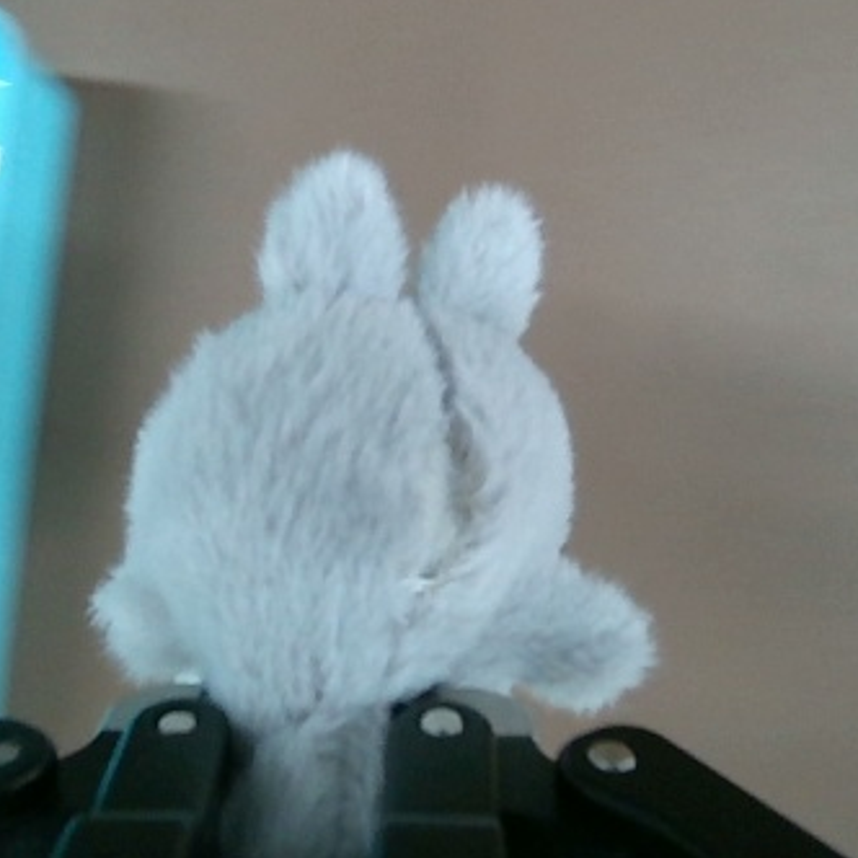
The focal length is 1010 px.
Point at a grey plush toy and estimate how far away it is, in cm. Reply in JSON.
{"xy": [376, 502], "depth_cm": 12.6}
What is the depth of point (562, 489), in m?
0.14
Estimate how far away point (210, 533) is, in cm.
12.8
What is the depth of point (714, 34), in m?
0.42
